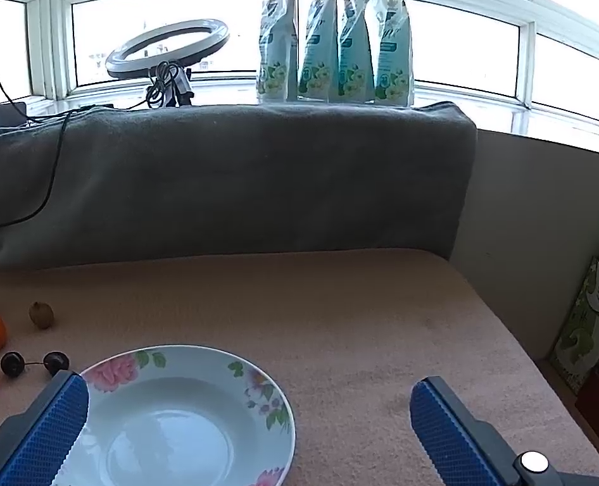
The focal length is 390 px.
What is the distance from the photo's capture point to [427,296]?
0.43 meters

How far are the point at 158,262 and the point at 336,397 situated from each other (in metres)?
0.27

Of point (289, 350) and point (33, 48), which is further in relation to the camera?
point (33, 48)

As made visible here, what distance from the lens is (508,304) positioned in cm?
59.5

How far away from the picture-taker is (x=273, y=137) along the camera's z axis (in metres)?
0.41

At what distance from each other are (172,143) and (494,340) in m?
0.39

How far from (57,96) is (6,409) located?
3.467ft

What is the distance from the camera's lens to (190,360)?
0.29 meters

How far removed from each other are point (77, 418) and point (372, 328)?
0.32 m

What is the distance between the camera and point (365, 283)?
44.3 cm

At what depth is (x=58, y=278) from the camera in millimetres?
423

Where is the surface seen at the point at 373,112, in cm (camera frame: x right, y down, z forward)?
(8.8, -14.9, 42.5)

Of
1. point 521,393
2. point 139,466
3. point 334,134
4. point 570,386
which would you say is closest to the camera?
point 139,466

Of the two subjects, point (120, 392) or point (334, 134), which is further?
point (334, 134)

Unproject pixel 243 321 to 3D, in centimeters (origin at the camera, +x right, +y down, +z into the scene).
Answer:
(-5.5, 7.8, 37.9)

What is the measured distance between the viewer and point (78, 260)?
1.362 feet

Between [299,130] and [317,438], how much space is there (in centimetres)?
30.5

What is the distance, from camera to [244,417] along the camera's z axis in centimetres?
25.6

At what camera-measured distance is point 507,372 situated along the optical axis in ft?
1.03

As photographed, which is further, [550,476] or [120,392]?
[120,392]

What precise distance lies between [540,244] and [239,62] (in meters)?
0.96

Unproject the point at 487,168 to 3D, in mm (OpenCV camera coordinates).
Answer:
(253, -101, 472)

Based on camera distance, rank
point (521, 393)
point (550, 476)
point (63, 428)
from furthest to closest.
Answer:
point (521, 393) > point (63, 428) > point (550, 476)
